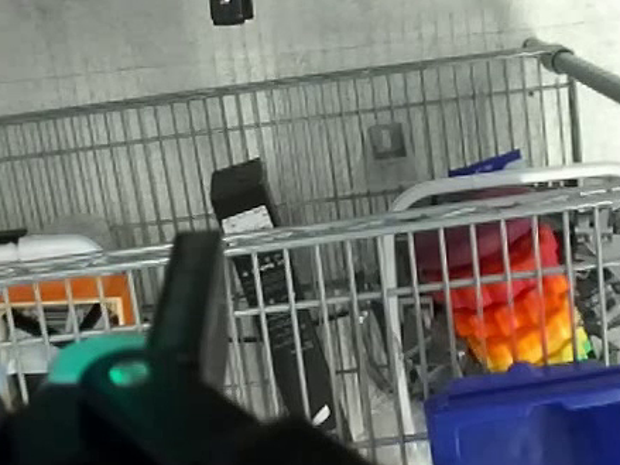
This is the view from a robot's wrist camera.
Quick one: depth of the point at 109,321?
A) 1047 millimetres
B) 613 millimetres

A

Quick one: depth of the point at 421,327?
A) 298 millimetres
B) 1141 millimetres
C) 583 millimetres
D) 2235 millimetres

B

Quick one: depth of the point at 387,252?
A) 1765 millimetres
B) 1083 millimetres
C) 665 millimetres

B

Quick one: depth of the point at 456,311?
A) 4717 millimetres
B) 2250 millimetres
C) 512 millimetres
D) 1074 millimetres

D

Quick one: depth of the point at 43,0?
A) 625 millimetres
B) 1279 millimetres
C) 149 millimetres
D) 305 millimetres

B

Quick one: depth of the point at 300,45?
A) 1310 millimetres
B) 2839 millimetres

A

